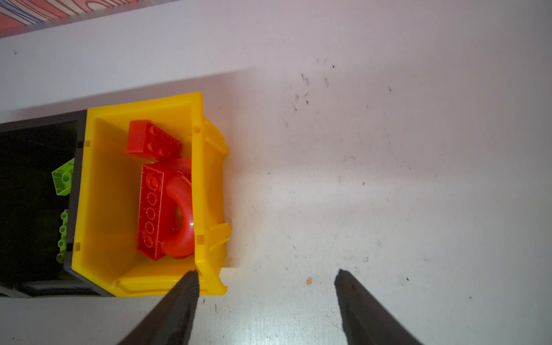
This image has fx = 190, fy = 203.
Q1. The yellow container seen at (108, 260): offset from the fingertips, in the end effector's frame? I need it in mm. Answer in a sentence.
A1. The TCP reaches the yellow container seen at (108, 260) after a tool-frame translation of 152 mm to the left, 71 mm down and 73 mm forward.

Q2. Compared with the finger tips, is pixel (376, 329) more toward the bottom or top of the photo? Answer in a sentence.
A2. Pixel (376, 329) is closer to the bottom edge than the finger tips.

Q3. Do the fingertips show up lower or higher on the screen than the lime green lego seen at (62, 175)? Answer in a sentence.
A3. In the image, the fingertips appear lower than the lime green lego seen at (62, 175).

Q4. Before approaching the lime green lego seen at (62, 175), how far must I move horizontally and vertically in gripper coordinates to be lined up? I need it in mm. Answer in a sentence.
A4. Aligning the claw with the lime green lego seen at (62, 175) in gripper coordinates takes 256 mm to the left and 28 mm down.

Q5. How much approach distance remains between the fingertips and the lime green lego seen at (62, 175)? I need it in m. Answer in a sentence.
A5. The fingertips would come level with the lime green lego seen at (62, 175) after a forward move of 0.160 m.

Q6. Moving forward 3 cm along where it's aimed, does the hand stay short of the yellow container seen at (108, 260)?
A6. yes

